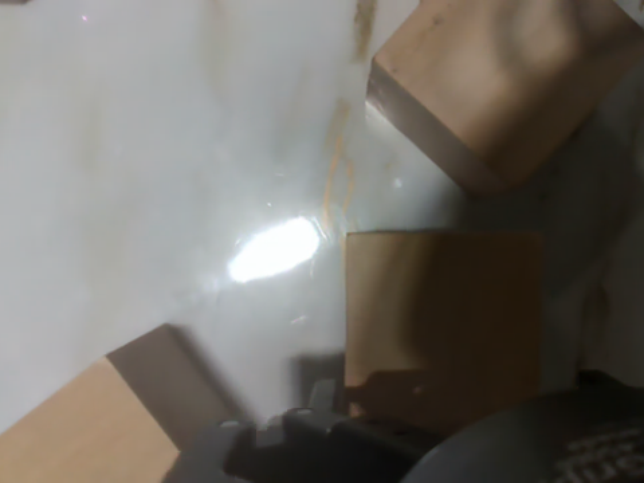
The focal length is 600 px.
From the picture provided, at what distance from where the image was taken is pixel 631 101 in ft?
0.758

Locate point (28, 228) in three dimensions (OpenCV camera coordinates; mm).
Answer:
(-115, -5, 246)

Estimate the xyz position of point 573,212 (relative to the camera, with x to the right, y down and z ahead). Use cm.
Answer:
(9.8, -1.1, 23.3)

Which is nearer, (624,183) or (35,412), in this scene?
(35,412)

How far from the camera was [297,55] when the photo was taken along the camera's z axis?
0.785 feet

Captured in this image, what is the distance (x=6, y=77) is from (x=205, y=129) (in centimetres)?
8.1

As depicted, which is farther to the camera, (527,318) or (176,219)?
(176,219)

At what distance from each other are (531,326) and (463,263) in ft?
0.089

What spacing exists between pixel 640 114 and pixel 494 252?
105mm

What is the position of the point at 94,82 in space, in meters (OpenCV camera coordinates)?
(-0.089, -0.062, 0.244)

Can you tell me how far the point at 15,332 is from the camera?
0.809ft

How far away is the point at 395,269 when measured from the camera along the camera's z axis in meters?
0.178

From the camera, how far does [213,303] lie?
242mm

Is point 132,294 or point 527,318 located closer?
point 527,318

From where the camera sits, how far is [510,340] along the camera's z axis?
0.176 metres

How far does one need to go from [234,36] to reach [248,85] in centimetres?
2.0

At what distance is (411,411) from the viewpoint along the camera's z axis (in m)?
0.178

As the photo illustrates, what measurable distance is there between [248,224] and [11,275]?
0.096 m

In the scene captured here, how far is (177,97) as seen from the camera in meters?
0.242

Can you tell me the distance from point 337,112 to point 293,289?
7.2 centimetres

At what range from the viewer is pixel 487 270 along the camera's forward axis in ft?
0.578
